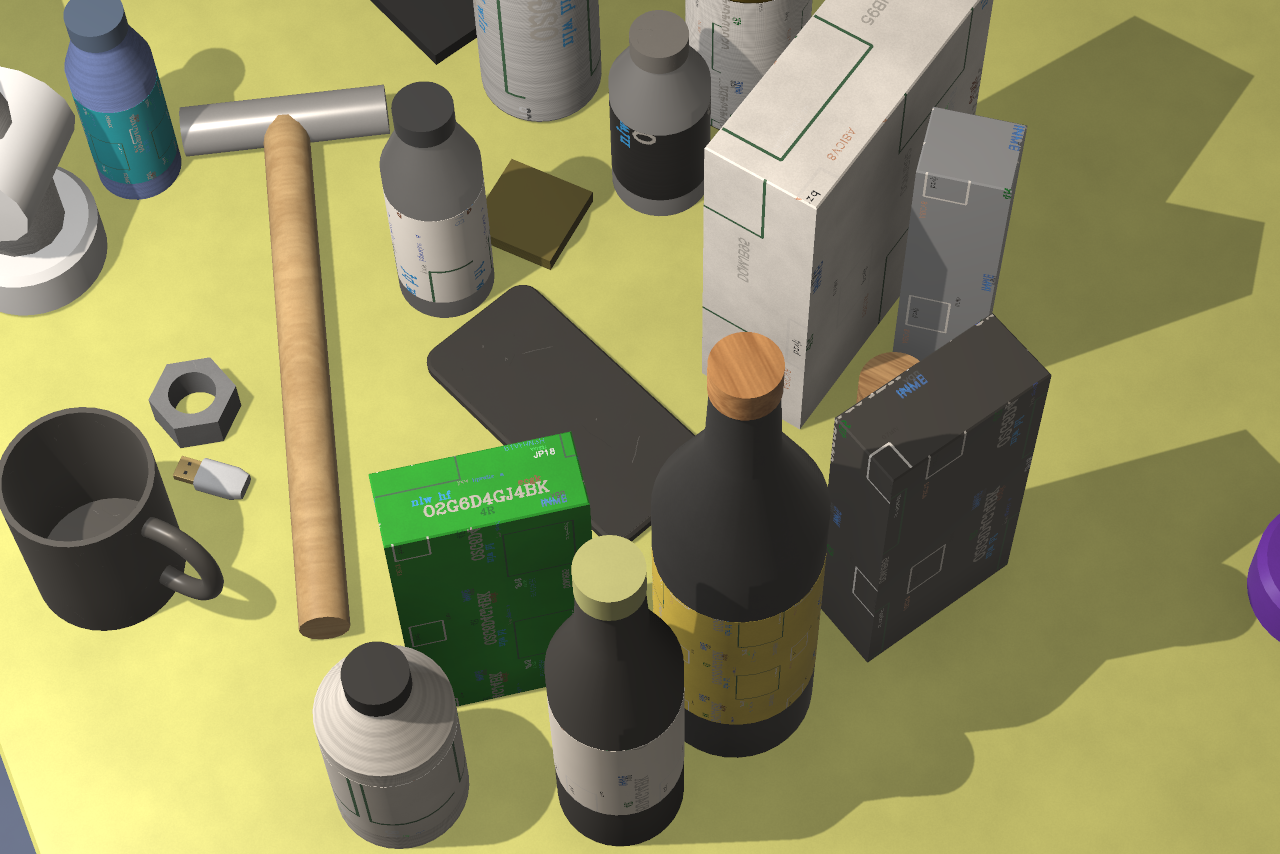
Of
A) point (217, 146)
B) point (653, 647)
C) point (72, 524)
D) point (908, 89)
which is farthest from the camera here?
point (217, 146)

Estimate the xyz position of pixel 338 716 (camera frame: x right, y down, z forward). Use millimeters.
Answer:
(-132, 127, 1179)

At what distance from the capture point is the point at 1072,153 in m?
1.449

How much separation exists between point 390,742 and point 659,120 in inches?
14.38

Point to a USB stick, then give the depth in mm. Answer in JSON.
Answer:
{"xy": [213, 477], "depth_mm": 1347}

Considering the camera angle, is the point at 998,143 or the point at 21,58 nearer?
the point at 998,143

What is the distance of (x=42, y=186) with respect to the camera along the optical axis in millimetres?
1335

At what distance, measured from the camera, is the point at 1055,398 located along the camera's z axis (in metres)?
1.374

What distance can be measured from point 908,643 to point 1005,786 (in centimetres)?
8.6

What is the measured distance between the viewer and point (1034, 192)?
1.437 metres

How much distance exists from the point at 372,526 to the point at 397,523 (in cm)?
20.3

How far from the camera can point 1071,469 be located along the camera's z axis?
4.442ft

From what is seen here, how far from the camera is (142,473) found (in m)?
1.312

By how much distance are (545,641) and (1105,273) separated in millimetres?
375

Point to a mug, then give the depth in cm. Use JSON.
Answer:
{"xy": [87, 497], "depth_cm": 134.3}

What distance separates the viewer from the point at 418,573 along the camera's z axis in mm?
1166

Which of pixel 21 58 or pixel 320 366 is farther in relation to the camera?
pixel 21 58

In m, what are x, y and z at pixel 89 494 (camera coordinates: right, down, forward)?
(-0.275, 0.034, 1.341)

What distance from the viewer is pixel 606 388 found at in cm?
137.1
